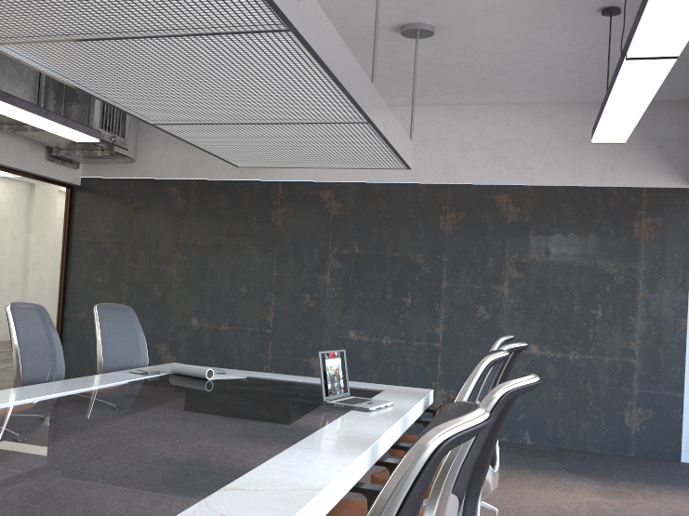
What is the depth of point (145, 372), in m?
5.258
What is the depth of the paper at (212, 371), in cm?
541.8
